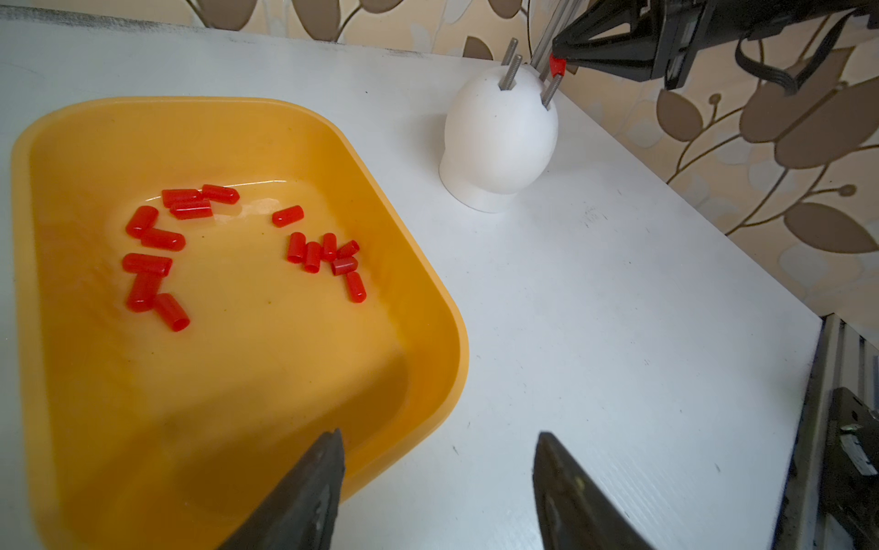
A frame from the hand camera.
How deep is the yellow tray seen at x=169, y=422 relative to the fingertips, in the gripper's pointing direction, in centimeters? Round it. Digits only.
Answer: 5
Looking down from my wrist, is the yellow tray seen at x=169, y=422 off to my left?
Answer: Yes.
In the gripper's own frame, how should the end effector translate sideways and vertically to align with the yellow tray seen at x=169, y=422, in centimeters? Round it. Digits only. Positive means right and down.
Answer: (-14, 5)
